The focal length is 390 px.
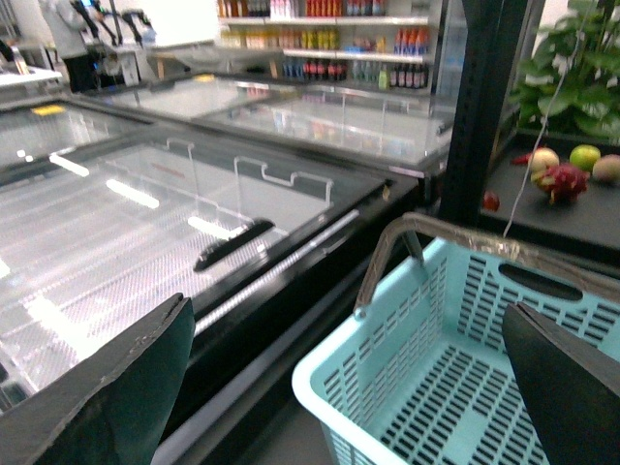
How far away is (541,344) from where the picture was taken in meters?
0.086

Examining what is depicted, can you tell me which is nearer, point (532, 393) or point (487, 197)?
point (532, 393)

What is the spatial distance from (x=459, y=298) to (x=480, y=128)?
14.44 inches

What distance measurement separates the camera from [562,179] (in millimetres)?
1040

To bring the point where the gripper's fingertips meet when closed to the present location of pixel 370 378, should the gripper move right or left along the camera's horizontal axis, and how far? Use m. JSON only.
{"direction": "right", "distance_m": 0.064}

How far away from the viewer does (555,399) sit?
0.081m

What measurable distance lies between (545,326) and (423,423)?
20.49 inches

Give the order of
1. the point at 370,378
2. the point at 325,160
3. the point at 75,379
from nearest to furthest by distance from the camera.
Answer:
the point at 75,379, the point at 370,378, the point at 325,160

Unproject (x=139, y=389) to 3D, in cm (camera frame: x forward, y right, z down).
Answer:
(7.5, -3.4, 3.0)

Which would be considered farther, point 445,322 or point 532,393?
point 445,322

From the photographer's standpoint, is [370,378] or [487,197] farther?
[487,197]

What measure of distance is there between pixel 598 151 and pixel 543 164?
0.222m

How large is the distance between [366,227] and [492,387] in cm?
33.0

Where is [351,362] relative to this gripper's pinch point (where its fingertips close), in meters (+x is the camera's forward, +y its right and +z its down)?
(0.322, 0.037, 0.116)

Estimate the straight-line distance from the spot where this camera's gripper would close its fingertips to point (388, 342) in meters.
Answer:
0.418

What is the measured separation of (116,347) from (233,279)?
1.724ft

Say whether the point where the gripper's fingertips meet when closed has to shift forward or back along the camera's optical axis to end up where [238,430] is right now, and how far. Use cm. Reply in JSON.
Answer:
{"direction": "forward", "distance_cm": 39.2}

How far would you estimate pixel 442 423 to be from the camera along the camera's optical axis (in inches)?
21.04

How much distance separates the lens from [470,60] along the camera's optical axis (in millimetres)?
706

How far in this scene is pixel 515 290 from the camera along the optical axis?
562 millimetres

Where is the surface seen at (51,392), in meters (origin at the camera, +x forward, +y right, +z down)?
(0.063, -0.043, 0.026)

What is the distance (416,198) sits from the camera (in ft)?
2.907

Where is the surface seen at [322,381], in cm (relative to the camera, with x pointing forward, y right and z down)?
(38.7, 1.2, 14.4)

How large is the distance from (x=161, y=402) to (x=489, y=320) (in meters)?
0.618

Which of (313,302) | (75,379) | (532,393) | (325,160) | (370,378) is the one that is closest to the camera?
(75,379)

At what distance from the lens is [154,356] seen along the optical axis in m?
0.080

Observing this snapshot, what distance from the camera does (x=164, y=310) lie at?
0.086 metres
